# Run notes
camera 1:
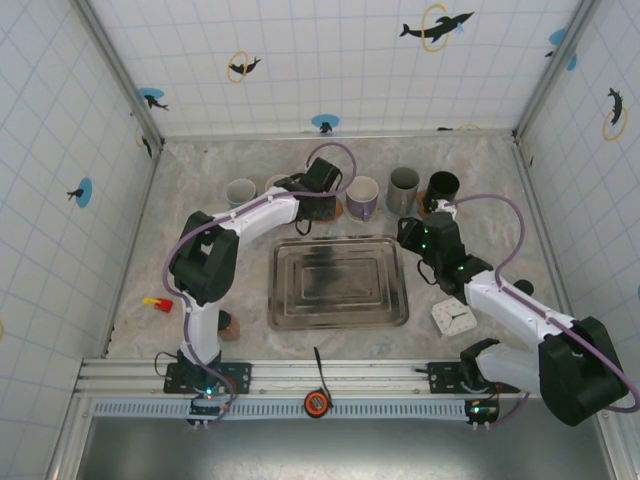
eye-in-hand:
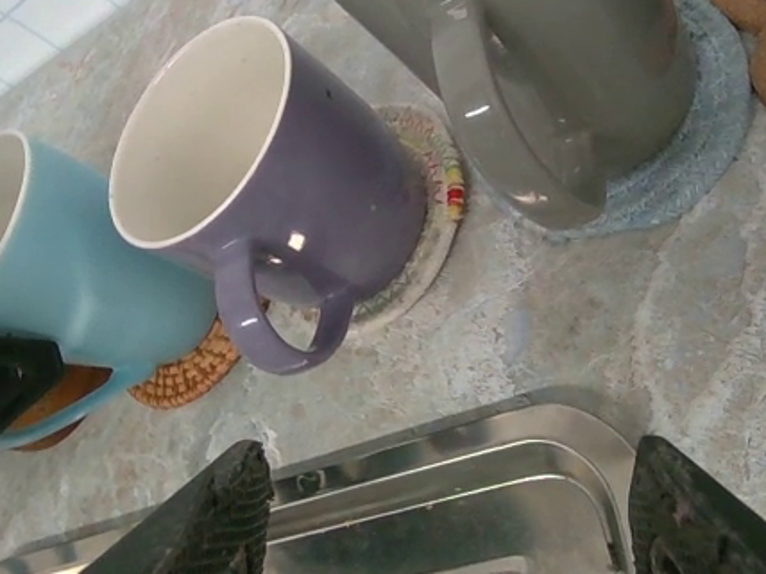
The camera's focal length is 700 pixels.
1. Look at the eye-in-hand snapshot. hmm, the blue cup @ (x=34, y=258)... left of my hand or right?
left
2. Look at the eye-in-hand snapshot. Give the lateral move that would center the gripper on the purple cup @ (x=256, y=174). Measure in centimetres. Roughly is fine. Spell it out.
left: six centimetres
